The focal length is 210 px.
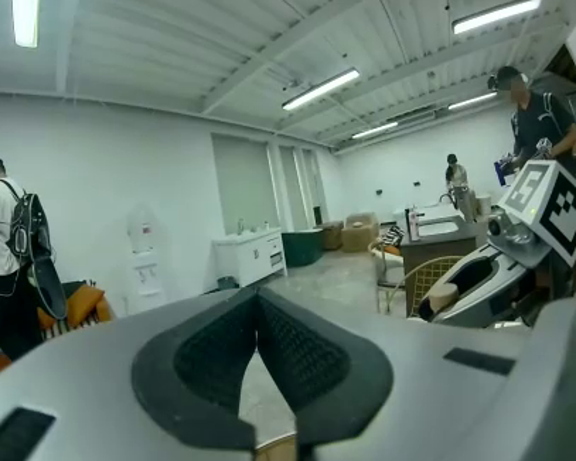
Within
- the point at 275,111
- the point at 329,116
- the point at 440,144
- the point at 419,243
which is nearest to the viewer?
the point at 419,243

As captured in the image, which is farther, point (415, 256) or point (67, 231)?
point (67, 231)

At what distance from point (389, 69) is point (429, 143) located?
10.325 feet

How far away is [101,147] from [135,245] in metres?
1.266

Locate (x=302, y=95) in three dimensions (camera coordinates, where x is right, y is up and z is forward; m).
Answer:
(0.250, 1.864, 2.616)

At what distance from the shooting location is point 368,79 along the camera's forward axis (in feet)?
9.886

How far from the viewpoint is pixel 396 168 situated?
219.24 inches

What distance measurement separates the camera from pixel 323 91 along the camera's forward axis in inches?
98.79

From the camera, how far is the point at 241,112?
338.1cm

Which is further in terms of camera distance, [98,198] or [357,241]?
[357,241]

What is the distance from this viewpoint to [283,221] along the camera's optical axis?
449.6 cm

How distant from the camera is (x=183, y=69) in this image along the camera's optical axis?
187.3 centimetres

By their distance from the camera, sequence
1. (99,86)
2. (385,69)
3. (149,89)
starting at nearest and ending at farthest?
(99,86) < (149,89) < (385,69)

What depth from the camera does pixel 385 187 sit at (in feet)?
19.095

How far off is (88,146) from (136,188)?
78.9cm

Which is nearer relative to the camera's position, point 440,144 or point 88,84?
point 88,84

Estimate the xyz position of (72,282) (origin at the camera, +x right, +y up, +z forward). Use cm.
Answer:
(-220.5, -68.9, 163.8)

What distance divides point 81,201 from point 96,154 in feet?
1.930

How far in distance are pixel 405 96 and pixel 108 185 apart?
5632 mm

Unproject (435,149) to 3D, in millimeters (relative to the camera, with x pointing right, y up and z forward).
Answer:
(4028, 1971, 5028)

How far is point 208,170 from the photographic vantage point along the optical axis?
3070 millimetres

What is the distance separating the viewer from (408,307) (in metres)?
1.517

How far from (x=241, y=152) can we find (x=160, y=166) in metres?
1.622
